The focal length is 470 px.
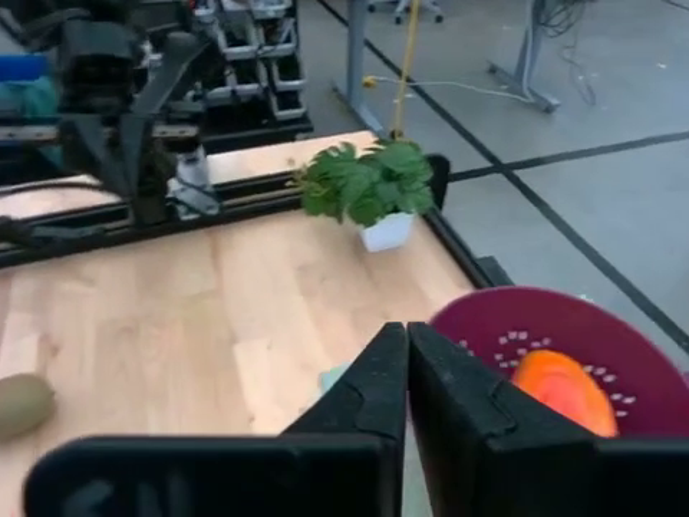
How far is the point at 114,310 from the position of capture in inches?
21.45

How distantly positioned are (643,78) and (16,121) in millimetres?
3844

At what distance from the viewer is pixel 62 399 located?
463mm

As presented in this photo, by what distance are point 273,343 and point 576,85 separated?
128.63 inches

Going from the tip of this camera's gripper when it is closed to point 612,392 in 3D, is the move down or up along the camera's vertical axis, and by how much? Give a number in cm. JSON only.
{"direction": "down", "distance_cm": 6.0}

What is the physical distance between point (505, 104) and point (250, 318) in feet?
8.98

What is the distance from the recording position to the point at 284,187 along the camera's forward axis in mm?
707

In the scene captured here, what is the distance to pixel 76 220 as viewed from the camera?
63.4 cm

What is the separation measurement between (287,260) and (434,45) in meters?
3.42

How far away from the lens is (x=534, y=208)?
2.10 metres

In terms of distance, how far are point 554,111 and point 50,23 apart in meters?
2.90

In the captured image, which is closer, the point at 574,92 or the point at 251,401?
the point at 251,401

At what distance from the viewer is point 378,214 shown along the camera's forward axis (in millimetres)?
538

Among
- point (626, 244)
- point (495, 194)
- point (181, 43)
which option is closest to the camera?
point (181, 43)

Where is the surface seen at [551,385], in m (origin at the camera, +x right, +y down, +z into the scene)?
(0.105, 0.064, 0.231)

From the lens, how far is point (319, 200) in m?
0.59

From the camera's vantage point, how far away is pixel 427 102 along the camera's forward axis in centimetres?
280.8

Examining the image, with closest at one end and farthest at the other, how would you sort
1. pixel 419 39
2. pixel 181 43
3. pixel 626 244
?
pixel 181 43, pixel 626 244, pixel 419 39

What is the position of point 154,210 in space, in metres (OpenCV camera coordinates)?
(-0.251, -0.063, 0.619)

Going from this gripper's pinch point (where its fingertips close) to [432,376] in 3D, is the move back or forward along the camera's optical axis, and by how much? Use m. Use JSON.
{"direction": "back", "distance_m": 0.029}

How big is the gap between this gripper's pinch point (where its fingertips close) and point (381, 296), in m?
0.46

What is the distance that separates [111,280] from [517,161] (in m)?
2.19

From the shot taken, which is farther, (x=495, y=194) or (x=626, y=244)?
(x=495, y=194)

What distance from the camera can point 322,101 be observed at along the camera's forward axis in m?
2.65

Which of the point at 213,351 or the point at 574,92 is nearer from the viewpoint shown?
the point at 213,351

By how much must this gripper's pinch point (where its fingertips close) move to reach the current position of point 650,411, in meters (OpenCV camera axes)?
(0.155, 0.065, 0.140)

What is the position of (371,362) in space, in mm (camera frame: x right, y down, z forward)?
(5, 18, 82)
